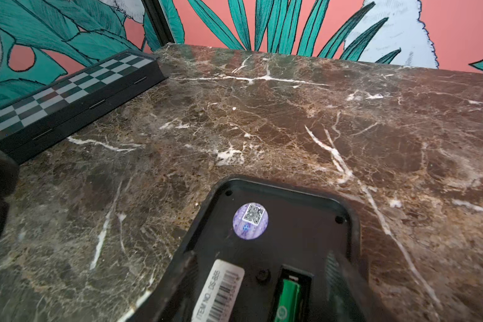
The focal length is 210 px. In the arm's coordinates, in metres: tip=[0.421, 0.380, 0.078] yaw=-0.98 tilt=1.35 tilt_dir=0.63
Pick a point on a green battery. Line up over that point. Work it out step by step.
Green battery: pixel (292, 302)
Spot straight below the gripper: (268, 279)
Gap right in the picture ≈ 0.012 m
Gap up in the picture ≈ -0.009 m
Picture right, in the arm's axes = (cos(yaw), sin(yaw)) = (cos(-0.98), sin(-0.98)) = (0.557, -0.830)
Picture up, in the arm's axes = (-sin(yaw), cos(yaw)) = (0.830, 0.557)
Move = gap right · picture right + gap up · picture up = 0.012 · (0.557, -0.830) + (-0.009) · (0.830, 0.557) = (-0.001, -0.015) m
Goal = tip + move = (0.421, 0.380) + (-0.001, -0.015) = (0.420, 0.365) m
Length of the move = √((-0.001)² + (-0.015)²) = 0.015 m
Lined up before the move (within 0.02 m)? 0.015 < 0.02, so yes
